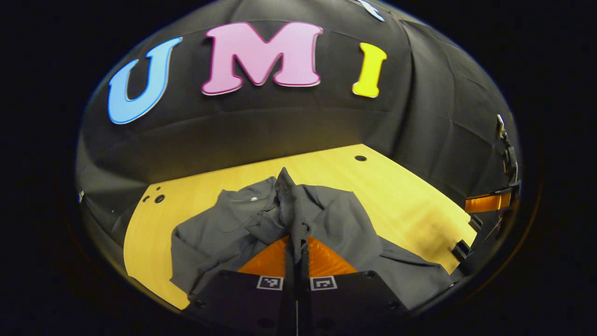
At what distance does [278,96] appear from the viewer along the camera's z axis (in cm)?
40.8

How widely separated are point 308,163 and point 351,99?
1.108 feet

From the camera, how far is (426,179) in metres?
0.594

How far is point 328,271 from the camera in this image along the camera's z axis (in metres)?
0.075

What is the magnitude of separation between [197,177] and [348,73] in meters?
0.720

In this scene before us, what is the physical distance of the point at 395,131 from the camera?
0.660 metres

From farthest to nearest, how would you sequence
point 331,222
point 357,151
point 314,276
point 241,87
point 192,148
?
point 357,151 > point 192,148 > point 241,87 > point 331,222 > point 314,276

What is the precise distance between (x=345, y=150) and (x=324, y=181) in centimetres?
26.6

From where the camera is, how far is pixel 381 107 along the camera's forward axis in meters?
0.564

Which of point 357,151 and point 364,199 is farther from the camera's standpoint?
point 357,151

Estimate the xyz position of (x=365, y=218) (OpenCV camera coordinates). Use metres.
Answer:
(0.141, 0.111, 0.277)

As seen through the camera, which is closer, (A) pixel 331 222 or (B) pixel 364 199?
(A) pixel 331 222

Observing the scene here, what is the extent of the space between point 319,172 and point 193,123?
1.498 ft

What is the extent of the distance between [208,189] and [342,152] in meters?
0.553

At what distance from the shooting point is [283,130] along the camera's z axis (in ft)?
1.656

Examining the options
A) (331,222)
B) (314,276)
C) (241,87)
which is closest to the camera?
(314,276)

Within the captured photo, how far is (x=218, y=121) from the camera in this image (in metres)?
0.389

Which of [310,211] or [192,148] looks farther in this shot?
[192,148]

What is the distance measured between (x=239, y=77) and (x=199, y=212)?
1.466 ft

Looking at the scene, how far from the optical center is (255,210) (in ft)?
1.154

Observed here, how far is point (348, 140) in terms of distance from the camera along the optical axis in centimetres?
64.6

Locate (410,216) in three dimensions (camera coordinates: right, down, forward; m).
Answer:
(0.301, 0.136, 0.301)

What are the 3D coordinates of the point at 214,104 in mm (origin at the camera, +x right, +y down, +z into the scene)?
(-247, -225, 347)
